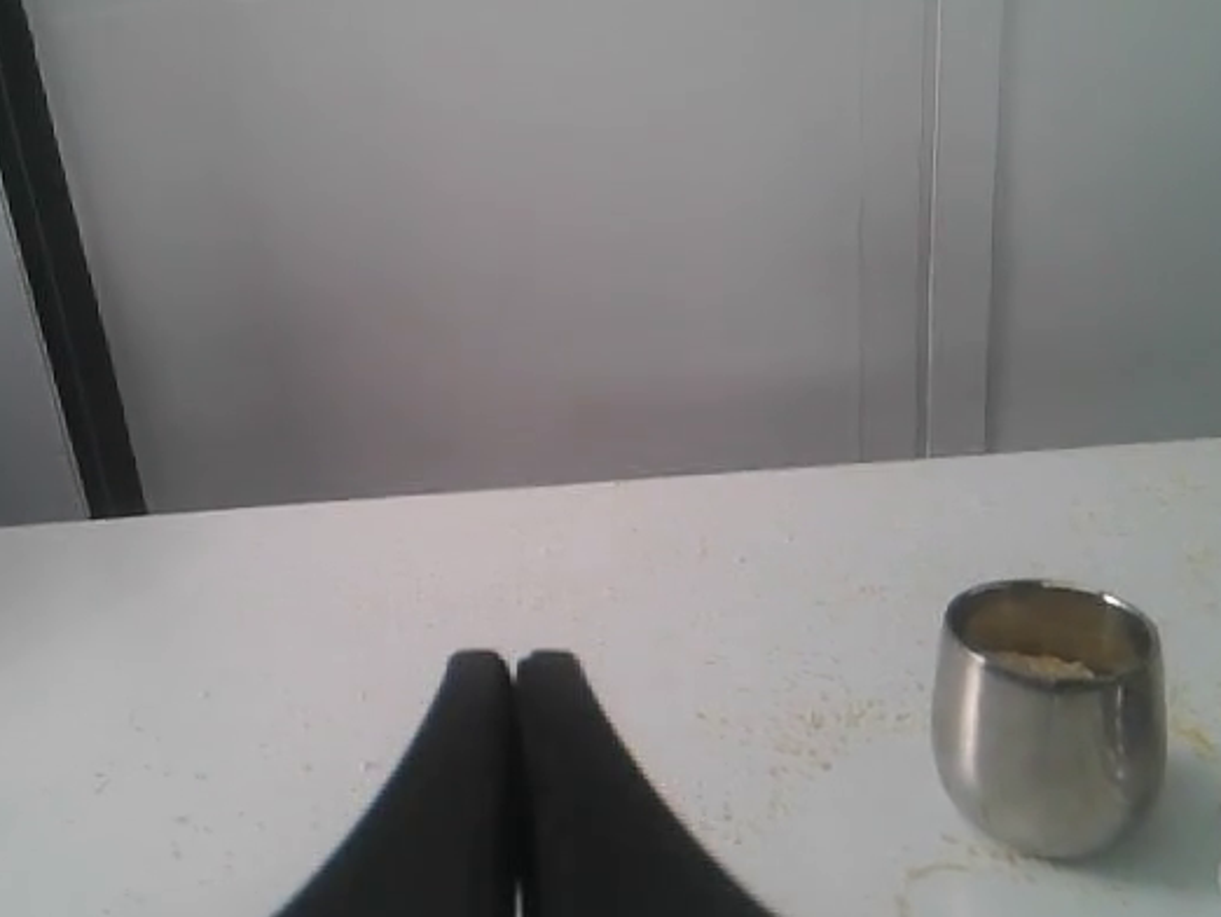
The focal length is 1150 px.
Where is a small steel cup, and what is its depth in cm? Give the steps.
Position in the image: (1046, 724)
Opposite edges: (1049, 583), (1049, 857)
Size in pixels = 857 - 583 = 274 px
Actual size: about 9.5 cm
Depth = focal length * actual size / size in pixels = 1150 * 9.5 / 274 = 39.9 cm
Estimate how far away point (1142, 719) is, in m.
0.372
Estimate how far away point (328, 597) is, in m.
0.636
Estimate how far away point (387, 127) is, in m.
1.019
